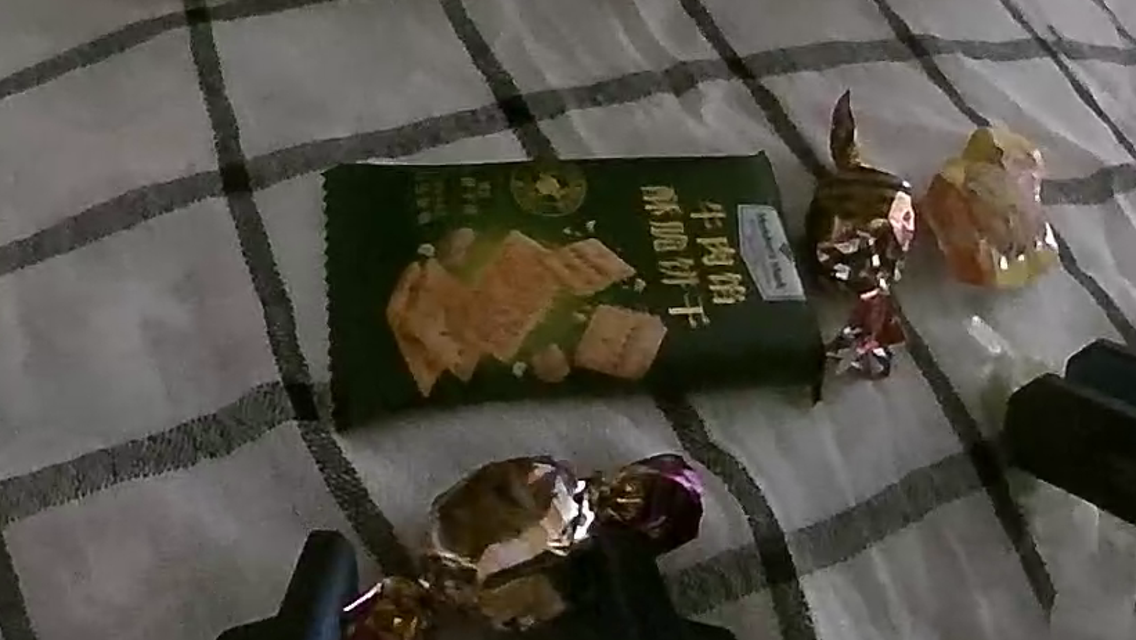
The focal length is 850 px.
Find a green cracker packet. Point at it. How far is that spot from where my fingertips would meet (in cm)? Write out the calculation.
Where the fingertips would meet: pixel (473, 561), depth ≈ 13.1 cm
Green cracker packet: pixel (502, 276), depth ≈ 14.0 cm
Ahead = object depth − fingertip depth = 14.0 − 13.1 = 0.9 cm
Right of the fingertips ≈ 0.5 cm
Down from the fingertips ≈ -4.5 cm
Distance = √(ahead² + right² + down²) = √(0.9² + 0.5² + (-4.5)²) = 4.6 cm
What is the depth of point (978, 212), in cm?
15.1
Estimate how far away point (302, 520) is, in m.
0.128
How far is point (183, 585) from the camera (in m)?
0.122
